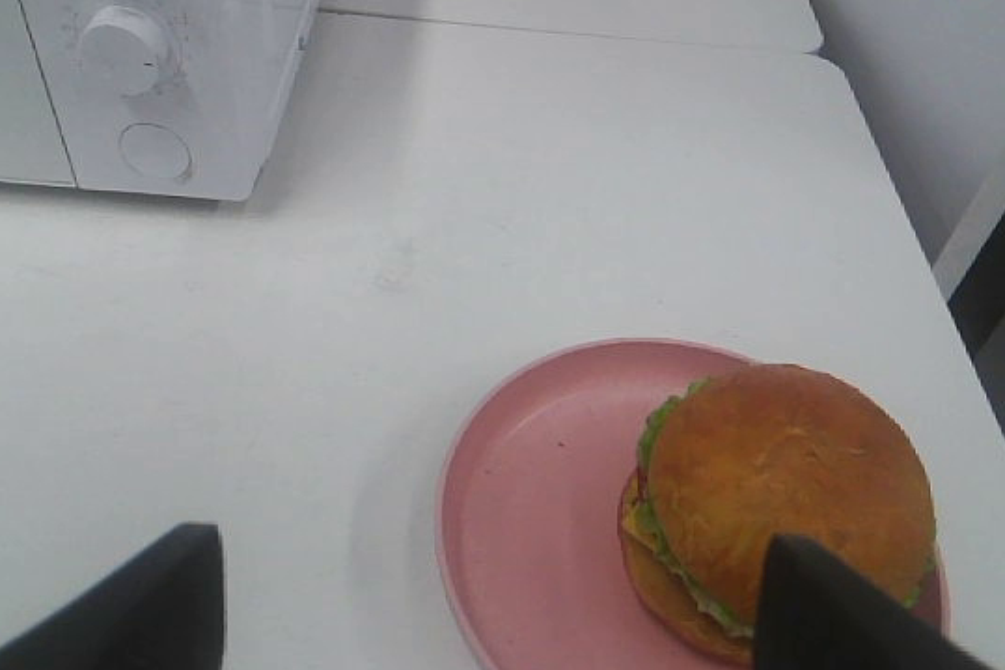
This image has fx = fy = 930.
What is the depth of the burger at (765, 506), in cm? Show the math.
Real size ≈ 11.1 cm
Endpoints: (625, 557), (915, 453)
Size in pixels = sqrt((915 - 625)^2 + (557 - 453)^2) = 308 px
Depth = focal length * real size / size in pixels = 930 * 11.1 / 308 = 33.5 cm
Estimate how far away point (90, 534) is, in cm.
38.7
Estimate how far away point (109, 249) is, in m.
0.50
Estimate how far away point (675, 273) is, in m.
0.52
